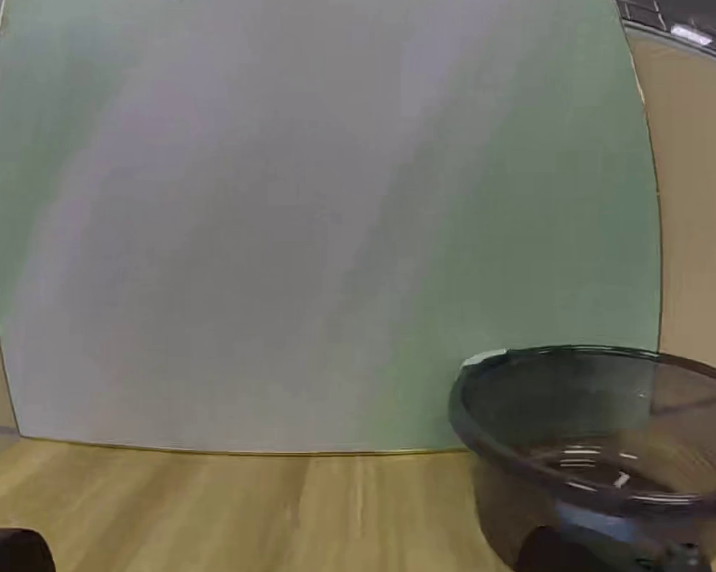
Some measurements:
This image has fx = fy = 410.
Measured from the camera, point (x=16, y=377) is 0.561 metres away.
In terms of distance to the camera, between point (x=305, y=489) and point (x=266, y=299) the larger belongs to point (x=266, y=299).
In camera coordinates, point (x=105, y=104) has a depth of 0.527 metres.
